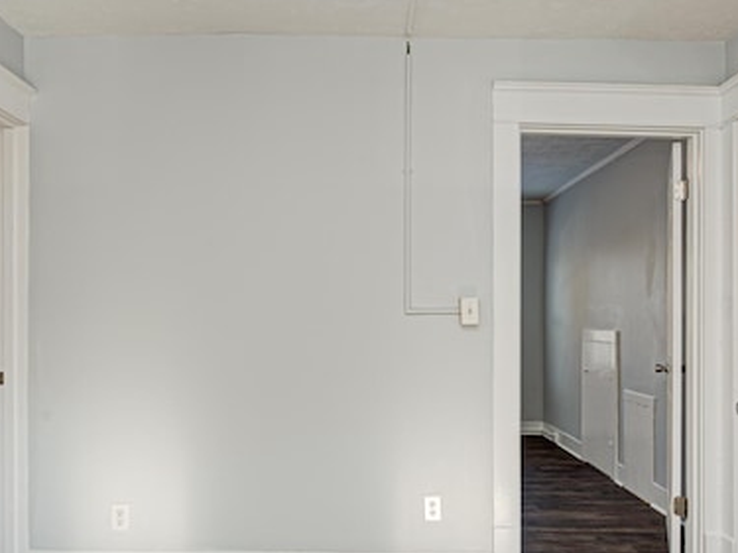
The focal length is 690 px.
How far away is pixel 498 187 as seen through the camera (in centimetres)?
308

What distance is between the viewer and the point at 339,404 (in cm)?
302

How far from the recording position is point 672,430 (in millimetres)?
3186

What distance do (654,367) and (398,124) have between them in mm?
2460

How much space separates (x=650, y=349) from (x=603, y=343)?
852 millimetres

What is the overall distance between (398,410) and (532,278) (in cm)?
455

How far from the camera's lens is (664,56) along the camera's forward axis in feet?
10.3

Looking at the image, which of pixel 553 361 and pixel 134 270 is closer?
pixel 134 270

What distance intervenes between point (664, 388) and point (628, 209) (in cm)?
135

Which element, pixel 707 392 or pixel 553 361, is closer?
pixel 707 392

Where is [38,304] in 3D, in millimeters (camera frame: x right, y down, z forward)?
(-1468, 126, 3043)

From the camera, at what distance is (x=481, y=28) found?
301 centimetres

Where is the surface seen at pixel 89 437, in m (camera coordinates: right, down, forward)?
(-1.24, 0.72, 3.00)

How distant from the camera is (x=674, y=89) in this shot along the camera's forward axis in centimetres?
308

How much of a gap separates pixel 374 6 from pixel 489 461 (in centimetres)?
197

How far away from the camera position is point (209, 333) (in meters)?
3.04

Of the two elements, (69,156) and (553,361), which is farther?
(553,361)

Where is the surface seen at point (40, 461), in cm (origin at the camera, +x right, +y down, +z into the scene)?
(-146, 82, 300)

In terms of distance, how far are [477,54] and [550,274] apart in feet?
13.7

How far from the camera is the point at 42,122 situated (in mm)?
3101

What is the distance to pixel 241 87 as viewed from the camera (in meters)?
3.10
